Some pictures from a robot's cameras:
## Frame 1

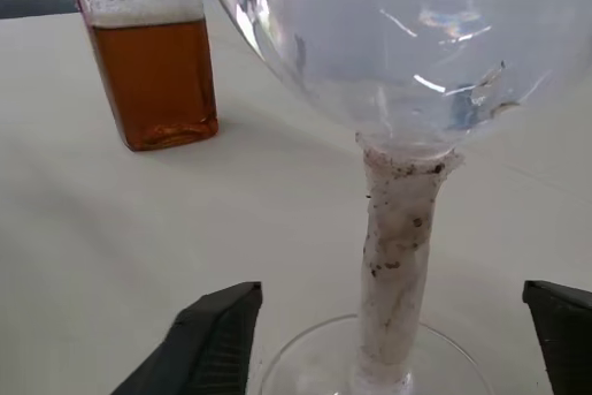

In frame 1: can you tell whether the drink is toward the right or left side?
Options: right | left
left
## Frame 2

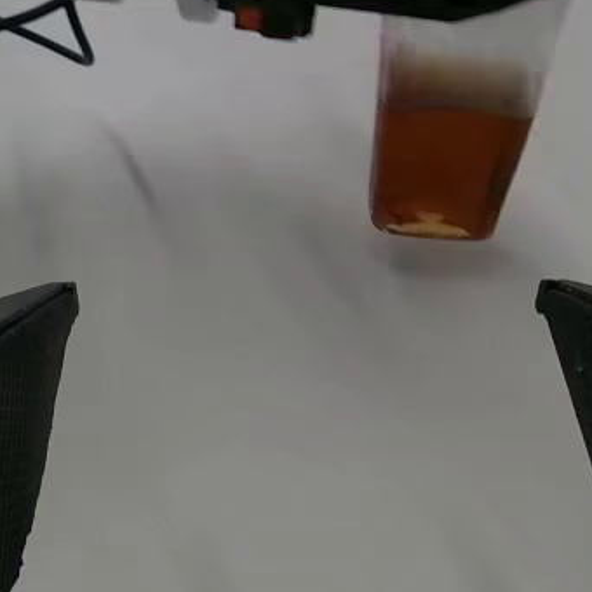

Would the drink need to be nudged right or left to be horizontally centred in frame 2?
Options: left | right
left
